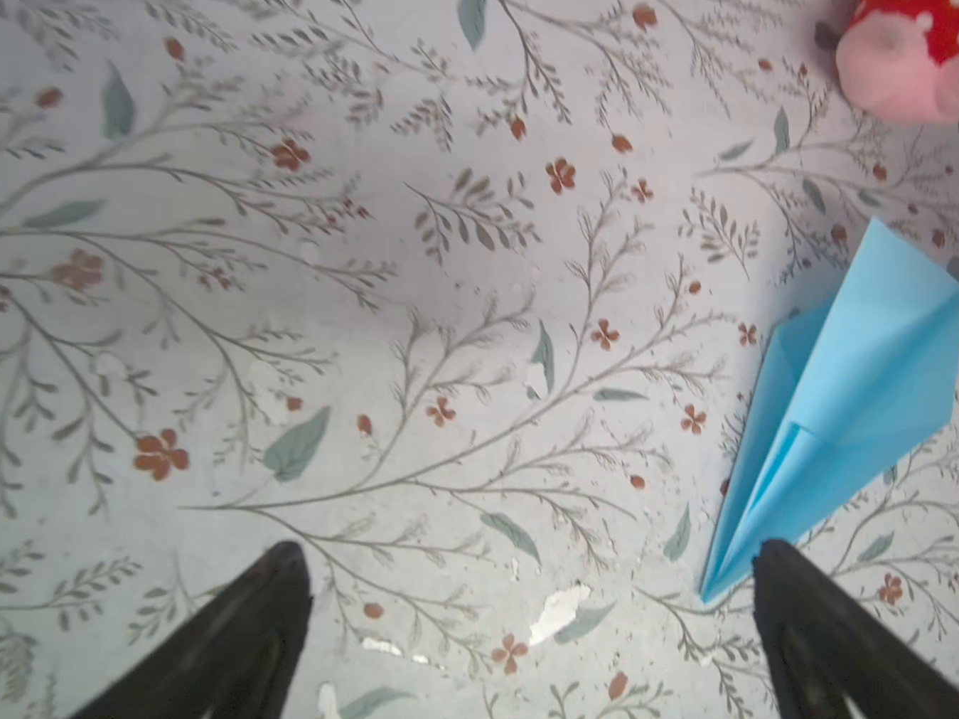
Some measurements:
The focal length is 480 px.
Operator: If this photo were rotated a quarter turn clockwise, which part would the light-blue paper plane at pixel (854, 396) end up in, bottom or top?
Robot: Bottom.
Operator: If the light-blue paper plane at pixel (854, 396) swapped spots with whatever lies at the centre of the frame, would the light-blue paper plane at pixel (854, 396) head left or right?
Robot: Left.
